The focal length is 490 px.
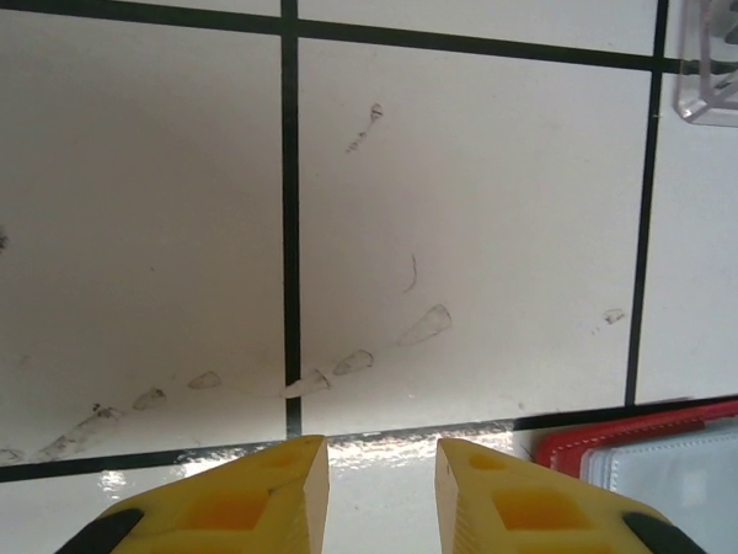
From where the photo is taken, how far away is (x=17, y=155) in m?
0.10

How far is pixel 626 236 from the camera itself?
0.448 ft

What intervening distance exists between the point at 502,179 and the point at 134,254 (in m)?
0.09

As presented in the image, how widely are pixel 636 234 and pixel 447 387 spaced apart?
0.07 metres

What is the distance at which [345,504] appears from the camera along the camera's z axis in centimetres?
12.7

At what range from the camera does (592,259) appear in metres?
0.14

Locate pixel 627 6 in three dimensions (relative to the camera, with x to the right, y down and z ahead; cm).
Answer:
(6.9, -7.2, 12.8)

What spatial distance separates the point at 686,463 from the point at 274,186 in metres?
0.14

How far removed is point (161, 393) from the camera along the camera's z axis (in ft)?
0.37

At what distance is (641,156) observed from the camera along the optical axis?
0.14 m

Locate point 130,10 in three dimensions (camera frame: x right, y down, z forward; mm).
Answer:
(-50, -56, 103)

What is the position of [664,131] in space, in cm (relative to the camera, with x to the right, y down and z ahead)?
(8.3, -4.1, 13.5)

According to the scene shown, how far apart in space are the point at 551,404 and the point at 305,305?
0.08 metres

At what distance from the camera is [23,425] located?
10.8 cm

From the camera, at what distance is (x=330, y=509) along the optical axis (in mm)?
127

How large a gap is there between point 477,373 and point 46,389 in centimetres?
10.4

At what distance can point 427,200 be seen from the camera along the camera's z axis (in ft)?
0.40

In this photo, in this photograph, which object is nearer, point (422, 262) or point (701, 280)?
point (422, 262)

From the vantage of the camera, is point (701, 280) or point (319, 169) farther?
point (701, 280)

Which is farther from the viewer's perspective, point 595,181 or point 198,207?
point 595,181

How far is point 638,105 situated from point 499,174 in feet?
0.15
